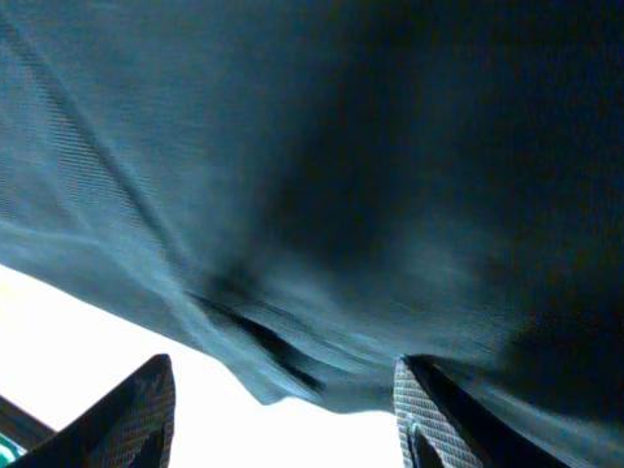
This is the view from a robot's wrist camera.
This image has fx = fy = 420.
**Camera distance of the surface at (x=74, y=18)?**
76mm

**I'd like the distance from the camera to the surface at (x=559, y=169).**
70mm

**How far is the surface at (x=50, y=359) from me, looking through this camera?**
228mm

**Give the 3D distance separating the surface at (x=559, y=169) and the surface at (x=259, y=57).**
52mm

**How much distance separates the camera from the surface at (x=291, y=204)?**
89mm

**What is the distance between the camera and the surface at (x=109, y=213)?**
109mm

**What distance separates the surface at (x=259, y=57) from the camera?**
70mm

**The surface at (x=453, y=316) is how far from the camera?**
93mm

